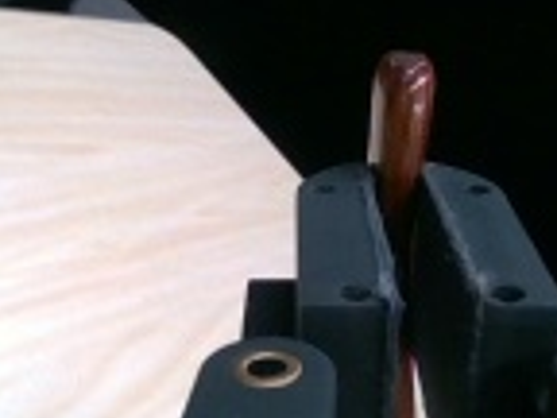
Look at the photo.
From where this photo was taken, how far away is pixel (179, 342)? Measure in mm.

395 mm

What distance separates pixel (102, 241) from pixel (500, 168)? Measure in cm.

102.1 cm

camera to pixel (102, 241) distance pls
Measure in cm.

41.2 cm

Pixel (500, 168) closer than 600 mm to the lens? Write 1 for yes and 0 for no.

0

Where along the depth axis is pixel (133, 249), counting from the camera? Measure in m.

0.422 m

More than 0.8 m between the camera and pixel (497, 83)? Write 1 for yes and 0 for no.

1

